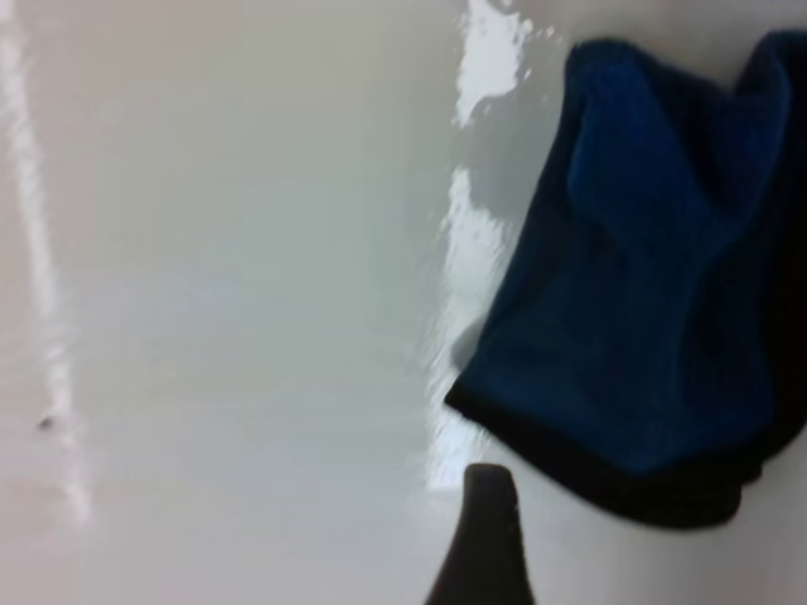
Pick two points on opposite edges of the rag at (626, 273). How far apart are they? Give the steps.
Physical size ≈ 13.2 cm
Edges: (626, 42), (626, 517)
Apparent size = 517 − 42 = 475 px
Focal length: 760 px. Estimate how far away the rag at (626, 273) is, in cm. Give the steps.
Distance = focal length × physical size ÷ apparent size = 760 × 13.2 ÷ 475 = 21.1 cm
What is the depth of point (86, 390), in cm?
25.5
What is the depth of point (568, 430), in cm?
21.5
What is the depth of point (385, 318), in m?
0.232
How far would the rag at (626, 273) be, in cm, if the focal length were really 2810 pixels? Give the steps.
Distance = focal length × physical size ÷ apparent size = 2810 × 13.2 ÷ 475 = 78.1 cm
